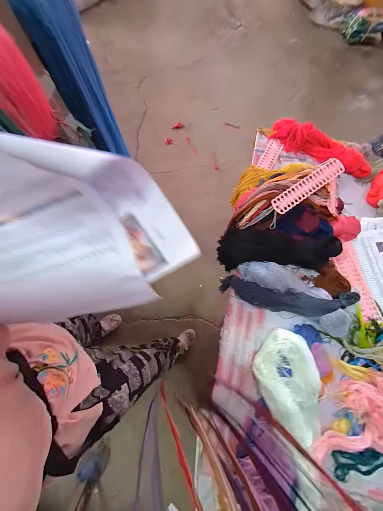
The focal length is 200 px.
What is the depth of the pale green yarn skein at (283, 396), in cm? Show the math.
Endpoints: (271, 332), (311, 447)
Physical size ≈ 33.9 cm
Apparent size = √((311 − 271)² + (447 − 332)²) = 122 px
Distance from the camera = focal length × physical size / apparent size = 200 × 33.9 / 122 = 55.6 cm
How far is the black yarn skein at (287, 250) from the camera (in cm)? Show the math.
Endpoints: (217, 249), (342, 249)
Physical size ≈ 42.8 cm
Apparent size = 342 − 217 = 125 px
Distance from the camera = focal length × physical size / apparent size = 200 × 42.8 / 125 = 68.5 cm
